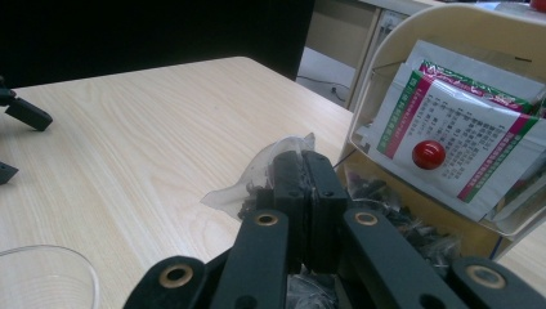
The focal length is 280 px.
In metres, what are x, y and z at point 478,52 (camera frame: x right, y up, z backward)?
(0.118, 0.059, -0.159)

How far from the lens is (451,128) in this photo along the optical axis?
15.6 cm

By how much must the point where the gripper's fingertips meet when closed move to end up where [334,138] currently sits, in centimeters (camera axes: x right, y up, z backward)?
(8.3, 3.0, -30.7)

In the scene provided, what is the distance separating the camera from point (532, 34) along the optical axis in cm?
14.3

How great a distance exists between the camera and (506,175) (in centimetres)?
14.7

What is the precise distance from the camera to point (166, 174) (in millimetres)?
309

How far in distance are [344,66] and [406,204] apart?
1551mm

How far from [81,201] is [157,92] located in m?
0.235

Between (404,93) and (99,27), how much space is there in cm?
84.9

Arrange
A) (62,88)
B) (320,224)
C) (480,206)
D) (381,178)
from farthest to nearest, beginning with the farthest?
(62,88)
(381,178)
(480,206)
(320,224)

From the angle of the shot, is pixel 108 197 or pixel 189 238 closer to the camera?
pixel 189 238

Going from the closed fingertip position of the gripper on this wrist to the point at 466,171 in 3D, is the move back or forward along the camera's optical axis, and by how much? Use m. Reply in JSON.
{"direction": "forward", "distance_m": 0.046}

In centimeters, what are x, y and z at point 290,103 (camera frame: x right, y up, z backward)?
(3.1, 8.8, -48.6)

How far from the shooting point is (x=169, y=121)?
1.279 feet

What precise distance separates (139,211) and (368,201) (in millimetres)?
208

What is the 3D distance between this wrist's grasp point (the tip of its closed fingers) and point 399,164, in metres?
0.105

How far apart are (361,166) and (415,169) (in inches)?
2.13

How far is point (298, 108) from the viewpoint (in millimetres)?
476

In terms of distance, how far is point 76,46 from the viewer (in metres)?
0.732

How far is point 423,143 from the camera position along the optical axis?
0.160m

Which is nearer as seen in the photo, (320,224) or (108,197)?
(320,224)

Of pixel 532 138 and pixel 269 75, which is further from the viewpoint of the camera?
pixel 269 75

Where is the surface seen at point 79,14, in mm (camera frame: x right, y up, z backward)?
(-490, 354, -703)

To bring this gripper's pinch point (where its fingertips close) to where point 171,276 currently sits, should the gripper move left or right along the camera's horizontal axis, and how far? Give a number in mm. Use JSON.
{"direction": "left", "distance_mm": 29}

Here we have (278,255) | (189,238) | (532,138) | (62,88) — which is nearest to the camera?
(278,255)

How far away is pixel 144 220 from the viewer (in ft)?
0.847

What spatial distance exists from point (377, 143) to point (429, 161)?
41 mm
